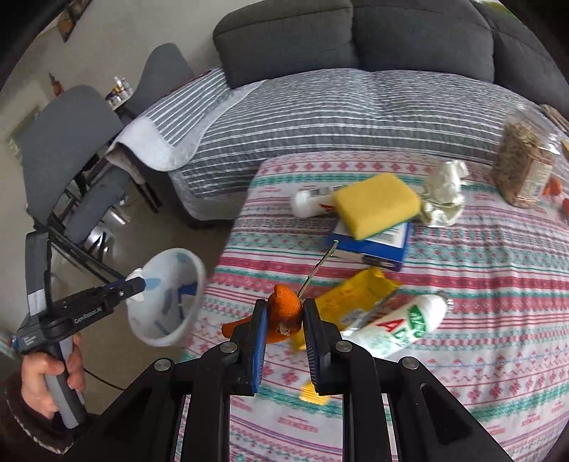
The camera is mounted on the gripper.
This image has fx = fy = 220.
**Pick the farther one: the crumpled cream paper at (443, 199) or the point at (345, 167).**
the point at (345, 167)

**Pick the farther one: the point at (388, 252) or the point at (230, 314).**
the point at (230, 314)

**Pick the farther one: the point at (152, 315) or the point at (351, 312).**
the point at (152, 315)

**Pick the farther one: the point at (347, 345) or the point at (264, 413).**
the point at (264, 413)

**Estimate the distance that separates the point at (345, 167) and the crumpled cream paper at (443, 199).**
around 16.7 cm

